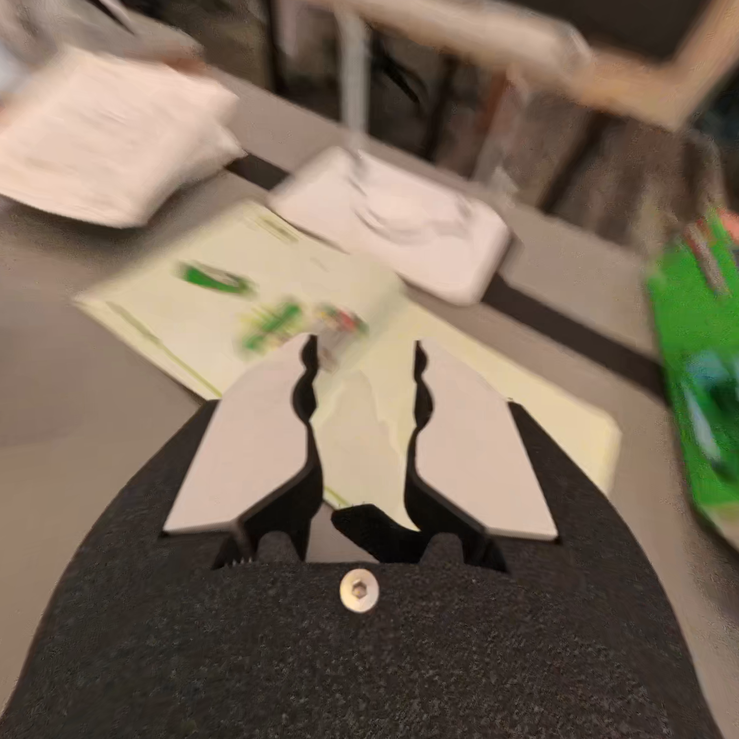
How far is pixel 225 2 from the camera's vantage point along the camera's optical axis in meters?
2.686

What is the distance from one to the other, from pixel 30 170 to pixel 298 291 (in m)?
0.258

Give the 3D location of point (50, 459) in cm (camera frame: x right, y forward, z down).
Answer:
(-19.2, 19.3, 5.4)

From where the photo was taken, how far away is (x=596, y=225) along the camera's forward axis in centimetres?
170.2

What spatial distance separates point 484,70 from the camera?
8.879 ft

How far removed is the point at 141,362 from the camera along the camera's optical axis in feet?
0.763

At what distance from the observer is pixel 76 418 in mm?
207

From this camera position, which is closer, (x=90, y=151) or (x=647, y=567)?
(x=647, y=567)

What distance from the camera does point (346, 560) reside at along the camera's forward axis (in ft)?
0.628

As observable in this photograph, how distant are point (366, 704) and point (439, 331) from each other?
0.866ft

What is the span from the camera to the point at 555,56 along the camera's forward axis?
0.193 metres

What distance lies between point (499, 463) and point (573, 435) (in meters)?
0.220

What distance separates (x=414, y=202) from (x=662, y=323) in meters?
0.277

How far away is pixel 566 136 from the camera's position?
2223mm

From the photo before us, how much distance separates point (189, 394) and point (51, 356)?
10.0cm

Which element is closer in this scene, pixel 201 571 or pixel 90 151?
pixel 201 571

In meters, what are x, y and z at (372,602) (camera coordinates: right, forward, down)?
(0.000, 0.050, 0.035)

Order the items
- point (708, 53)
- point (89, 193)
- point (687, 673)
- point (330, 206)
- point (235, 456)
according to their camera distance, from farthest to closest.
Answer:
point (330, 206)
point (89, 193)
point (708, 53)
point (235, 456)
point (687, 673)

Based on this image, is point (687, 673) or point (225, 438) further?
point (225, 438)

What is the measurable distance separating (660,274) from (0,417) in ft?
1.865

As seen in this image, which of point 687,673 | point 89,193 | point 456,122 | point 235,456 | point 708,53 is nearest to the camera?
point 687,673

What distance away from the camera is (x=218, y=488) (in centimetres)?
6.8

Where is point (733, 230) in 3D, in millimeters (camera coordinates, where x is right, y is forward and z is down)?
(325, 299, -124)
